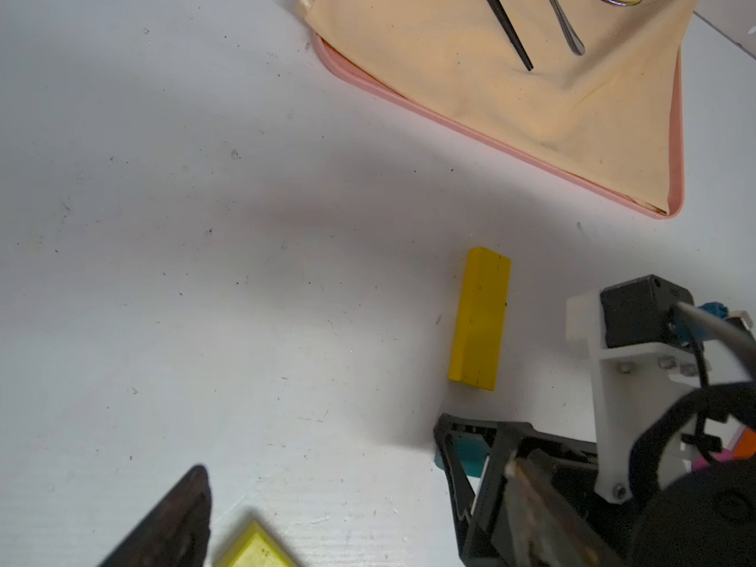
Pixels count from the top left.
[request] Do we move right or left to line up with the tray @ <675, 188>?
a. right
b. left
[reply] a
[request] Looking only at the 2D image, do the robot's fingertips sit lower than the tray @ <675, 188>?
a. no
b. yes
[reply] b
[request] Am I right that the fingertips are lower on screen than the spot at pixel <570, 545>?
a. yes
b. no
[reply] b
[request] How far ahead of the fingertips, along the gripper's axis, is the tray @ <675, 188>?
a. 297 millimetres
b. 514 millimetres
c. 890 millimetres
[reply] a
